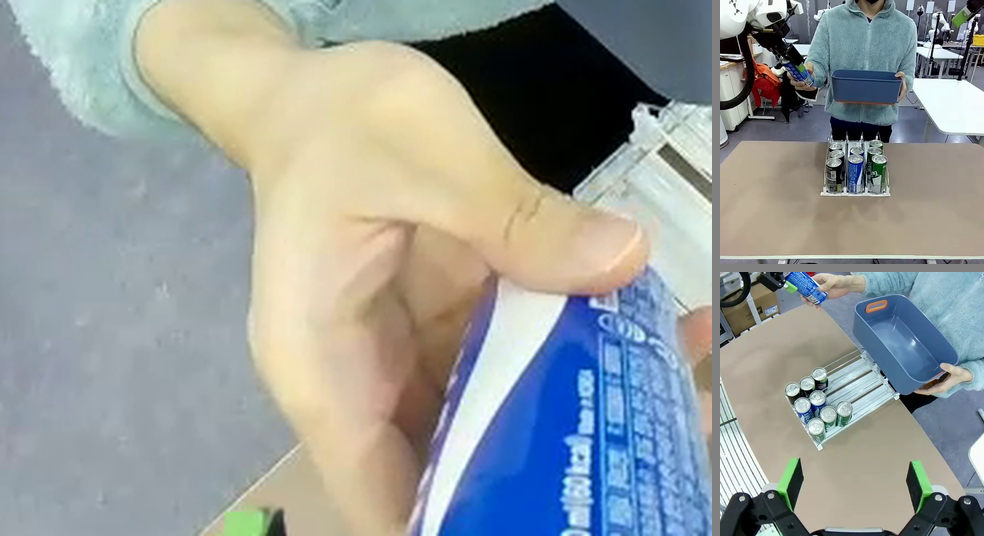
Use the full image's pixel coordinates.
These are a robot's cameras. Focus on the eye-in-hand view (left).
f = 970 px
<question>Does the spot at x=183, y=70 lie farther from the camera than the spot at x=509, y=419? (yes/no)</question>
<answer>yes</answer>
<question>Is the spot at x=630, y=148 more in the foreground than the spot at x=523, y=478? (yes/no)</question>
<answer>no</answer>
<question>depth from camera for the spot at x=558, y=205
Answer in m.</question>
<answer>0.193</answer>
<question>How far does the spot at x=523, y=478 sit from the spot at x=183, y=70 in m?</question>
<answer>0.195</answer>
<question>If you measured from the camera, would the spot at x=87, y=25 or the spot at x=8, y=138 be closer?</question>
<answer>spot at x=87, y=25</answer>
<question>Any idea how far the spot at x=630, y=148 is from the spot at x=558, y=205 in m?</question>
<answer>0.425</answer>
<question>If you measured straight from the spot at x=87, y=25 to the spot at x=509, y=419 with a ruler, what would you get in m?</question>
<answer>0.224</answer>
